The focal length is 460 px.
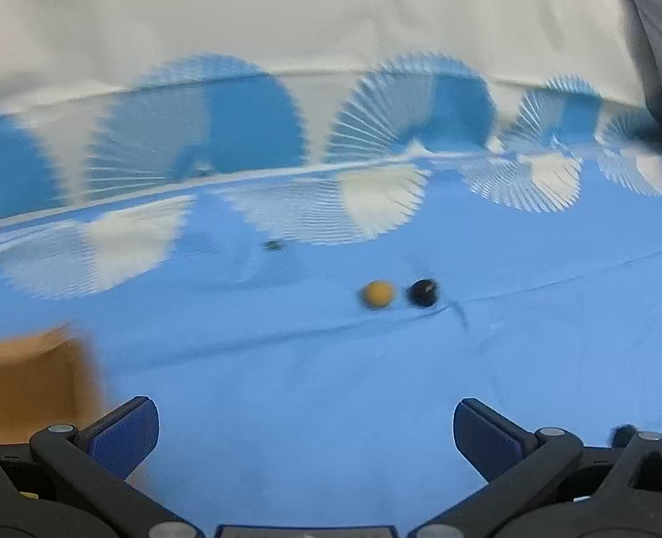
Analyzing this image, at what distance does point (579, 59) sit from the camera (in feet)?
2.062

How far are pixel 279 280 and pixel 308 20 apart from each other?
0.301 metres

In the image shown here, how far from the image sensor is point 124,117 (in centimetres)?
44.6

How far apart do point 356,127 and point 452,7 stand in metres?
0.216

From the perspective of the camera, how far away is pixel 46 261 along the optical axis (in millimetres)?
433

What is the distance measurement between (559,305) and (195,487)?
41.5 centimetres

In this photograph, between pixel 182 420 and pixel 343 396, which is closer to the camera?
pixel 182 420

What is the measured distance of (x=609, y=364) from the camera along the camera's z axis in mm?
418

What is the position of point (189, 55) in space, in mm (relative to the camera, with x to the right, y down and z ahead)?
(-151, -234, 441)

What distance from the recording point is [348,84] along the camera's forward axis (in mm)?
533

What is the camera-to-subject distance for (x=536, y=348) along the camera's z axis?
0.427 m

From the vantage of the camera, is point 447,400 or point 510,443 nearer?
point 510,443

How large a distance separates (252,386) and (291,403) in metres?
0.037

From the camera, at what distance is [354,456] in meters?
0.341

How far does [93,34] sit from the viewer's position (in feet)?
1.253

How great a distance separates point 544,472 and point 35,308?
0.481 meters

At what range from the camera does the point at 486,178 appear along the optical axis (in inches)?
23.93

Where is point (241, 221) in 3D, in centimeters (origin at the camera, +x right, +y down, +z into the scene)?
(-9.9, -5.3, 49.4)

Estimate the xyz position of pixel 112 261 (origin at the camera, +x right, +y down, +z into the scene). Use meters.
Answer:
(-0.231, -0.009, 0.444)

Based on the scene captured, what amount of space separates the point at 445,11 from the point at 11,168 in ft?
1.854

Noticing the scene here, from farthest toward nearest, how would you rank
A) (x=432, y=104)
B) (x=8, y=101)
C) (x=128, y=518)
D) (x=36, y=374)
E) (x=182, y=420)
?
(x=432, y=104)
(x=8, y=101)
(x=182, y=420)
(x=36, y=374)
(x=128, y=518)

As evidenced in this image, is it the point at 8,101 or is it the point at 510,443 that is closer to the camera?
the point at 510,443

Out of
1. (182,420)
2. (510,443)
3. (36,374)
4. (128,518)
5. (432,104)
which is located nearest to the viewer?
(128,518)
